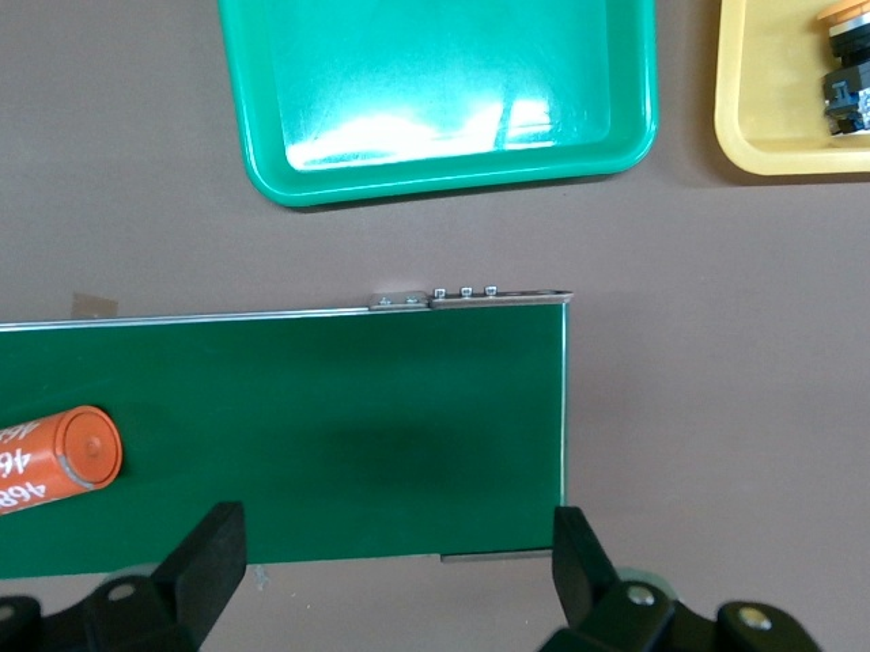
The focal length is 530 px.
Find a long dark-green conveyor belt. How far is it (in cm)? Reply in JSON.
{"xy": [341, 423], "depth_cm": 29.9}
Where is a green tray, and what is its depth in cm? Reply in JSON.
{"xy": [449, 82], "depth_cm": 33.2}
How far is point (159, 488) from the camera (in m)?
0.303
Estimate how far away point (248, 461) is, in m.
0.301
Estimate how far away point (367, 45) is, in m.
0.327
